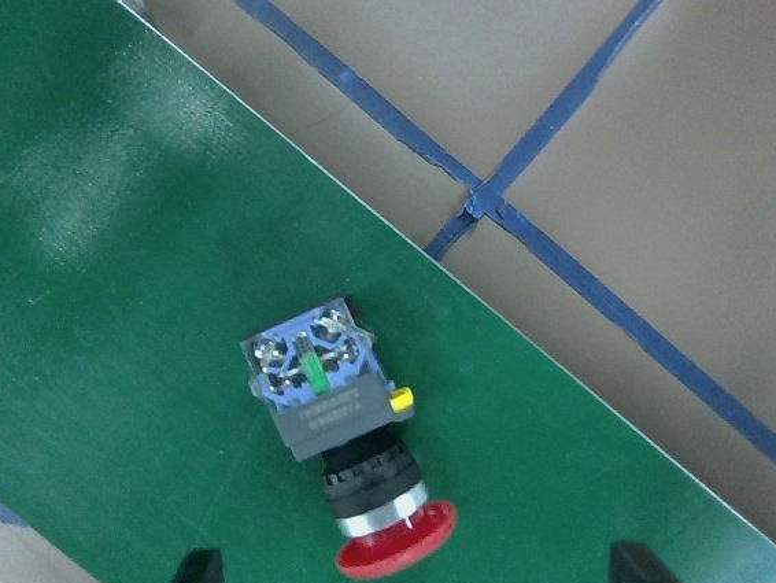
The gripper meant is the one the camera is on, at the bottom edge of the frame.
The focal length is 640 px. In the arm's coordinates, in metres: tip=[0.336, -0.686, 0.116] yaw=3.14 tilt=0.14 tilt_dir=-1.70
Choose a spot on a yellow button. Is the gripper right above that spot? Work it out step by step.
Yellow button: pixel (403, 397)
Where the gripper would land: (406, 539)
Gap right in the image ~ 0.001 m
Gap up in the image ~ 0.038 m
Image right, in the arm's axes = (cos(yaw), sin(yaw)) = (cos(3.14), sin(3.14)) = (-1.000, 0.002)
Image up, in the arm's axes = (-sin(yaw), cos(yaw)) = (-0.002, -1.000)
Move = gap right * image right + gap up * image up = 0.001 * (-1.000, 0.002) + 0.038 * (-0.002, -1.000) = (-0.001, -0.038) m
Goal = tip + move = (0.336, -0.686) + (-0.001, -0.038) = (0.335, -0.724) m
Length of the move = sqrt((-0.001)**2 + (-0.038)**2) = 0.038 m
Lined up (within 0.02 m)? 0.038 >= 0.02, so no
